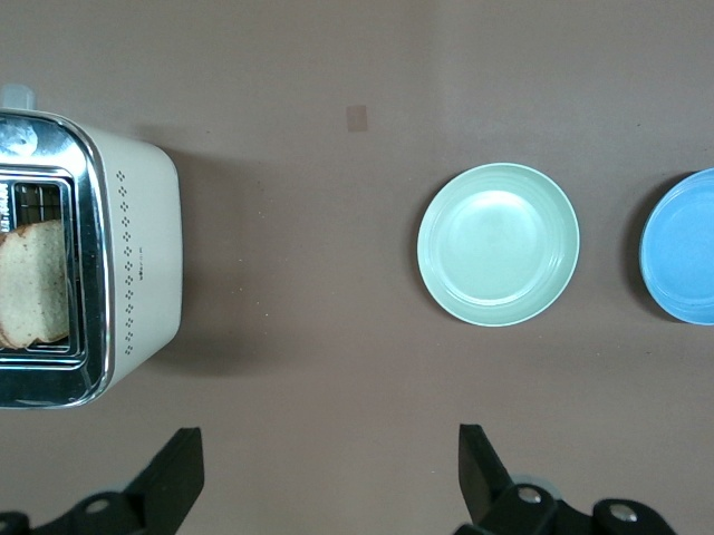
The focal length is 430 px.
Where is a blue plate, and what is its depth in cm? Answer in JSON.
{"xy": [683, 249], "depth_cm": 54.4}
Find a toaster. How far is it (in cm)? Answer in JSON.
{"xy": [140, 256], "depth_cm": 40.6}
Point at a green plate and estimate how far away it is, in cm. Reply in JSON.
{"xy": [499, 244], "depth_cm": 53.7}
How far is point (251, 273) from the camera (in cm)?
54.0
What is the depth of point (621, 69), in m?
0.516
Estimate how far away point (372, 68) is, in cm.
50.6
